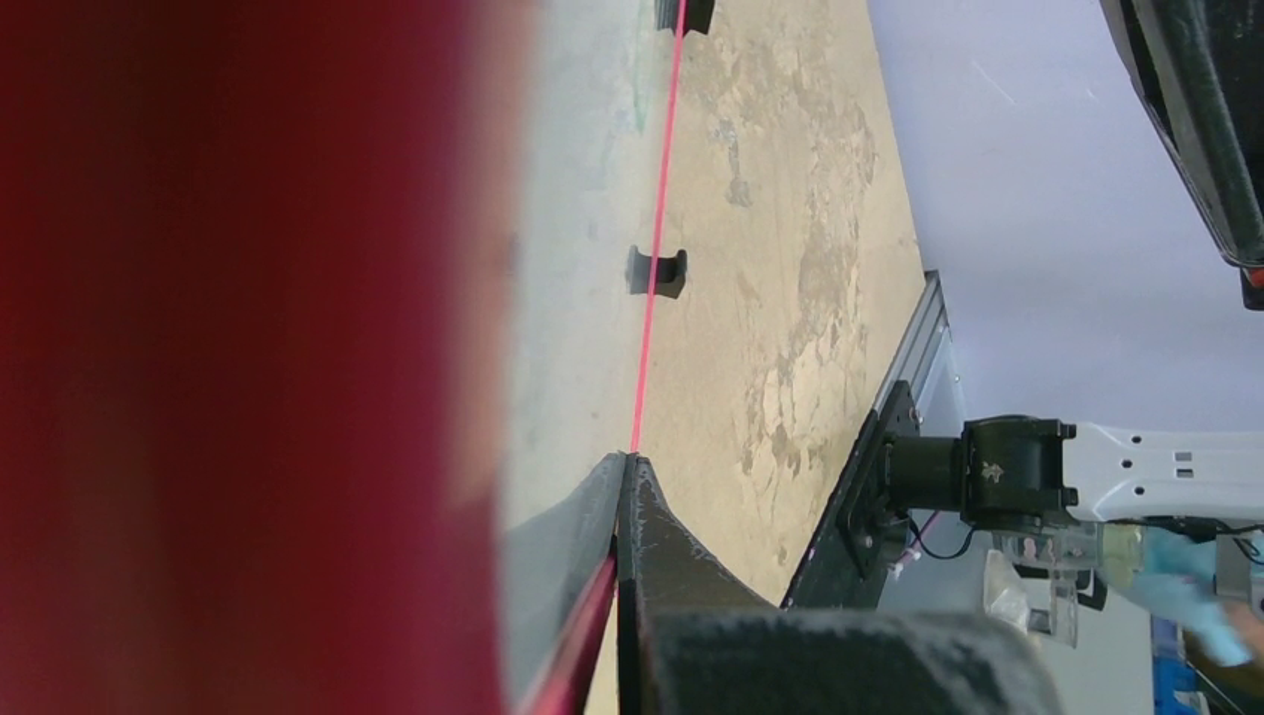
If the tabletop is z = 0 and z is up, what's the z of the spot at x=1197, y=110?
Its height is 0.208 m.
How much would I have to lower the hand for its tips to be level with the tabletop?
The drop is 0.102 m.
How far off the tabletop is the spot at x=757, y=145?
It's 0.000 m up.
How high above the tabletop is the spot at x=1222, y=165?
It's 0.211 m up.
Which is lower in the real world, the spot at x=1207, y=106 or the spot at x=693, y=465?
The spot at x=693, y=465 is lower.
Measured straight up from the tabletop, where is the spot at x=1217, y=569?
Its height is 0.231 m.
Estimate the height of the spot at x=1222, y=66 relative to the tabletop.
Its height is 0.211 m.
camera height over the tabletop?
The camera is at 0.202 m.
